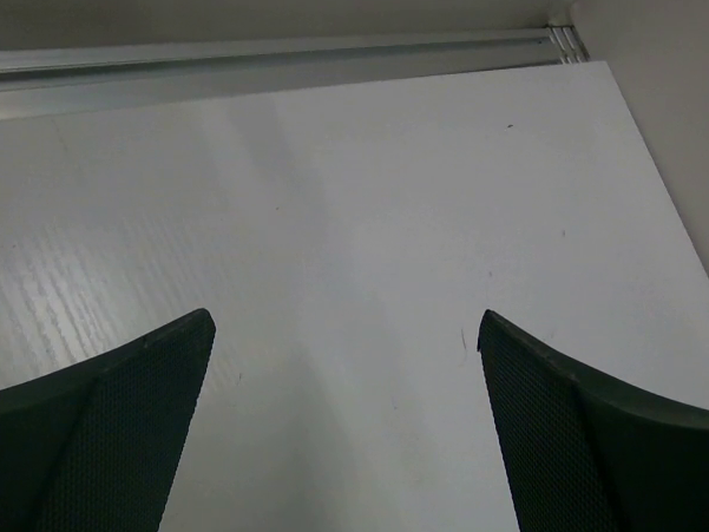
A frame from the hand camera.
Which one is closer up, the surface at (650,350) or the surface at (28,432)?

surface at (28,432)

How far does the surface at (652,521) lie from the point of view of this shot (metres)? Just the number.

0.062

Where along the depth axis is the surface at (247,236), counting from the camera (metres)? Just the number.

0.220

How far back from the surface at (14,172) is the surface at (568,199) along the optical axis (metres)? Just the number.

0.226

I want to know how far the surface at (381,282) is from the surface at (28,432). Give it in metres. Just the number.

0.200

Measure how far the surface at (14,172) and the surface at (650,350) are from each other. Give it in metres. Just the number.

0.469

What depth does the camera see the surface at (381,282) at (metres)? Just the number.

0.257

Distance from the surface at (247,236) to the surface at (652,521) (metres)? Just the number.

0.189

